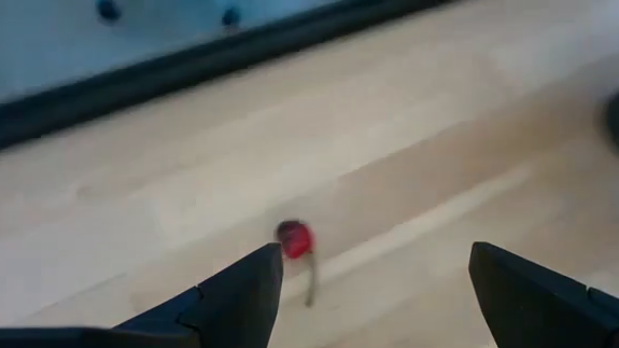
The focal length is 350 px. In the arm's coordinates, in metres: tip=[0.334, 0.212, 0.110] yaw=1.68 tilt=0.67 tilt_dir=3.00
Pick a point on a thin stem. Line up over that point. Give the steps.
Thin stem: pixel (313, 282)
Spot straight below the gripper: (316, 282)
Gap right in the picture ≈ -0.001 m
Gap up in the picture ≈ 0.000 m
Picture right, in the arm's axes = (cos(yaw), sin(yaw)) = (cos(1.68), sin(1.68)) = (-0.109, 0.994)
Picture up, in the arm's axes = (-sin(yaw), cos(yaw)) = (-0.994, -0.109)
Move = gap right · picture right + gap up · picture up = -0.001 · (-0.109, 0.994) + 0.000 · (-0.994, -0.109) = (0.000, -0.001) m
Target = tip + move = (0.334, 0.212) + (0.000, -0.001) = (0.334, 0.211) m
Distance to move = √(0.000² + (-0.001)²) = 0.001 m
Lined up to begin with (within 0.02 m)? 0.001 < 0.02, so yes
